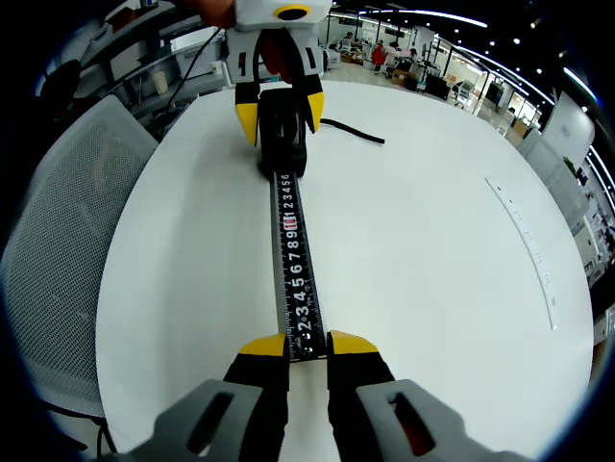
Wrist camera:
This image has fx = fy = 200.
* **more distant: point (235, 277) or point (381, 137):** point (381, 137)
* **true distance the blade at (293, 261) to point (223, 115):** 0.339 m
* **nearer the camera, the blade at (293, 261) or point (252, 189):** the blade at (293, 261)
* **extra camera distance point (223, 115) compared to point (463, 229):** 0.123 m
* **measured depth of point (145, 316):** 0.123 m
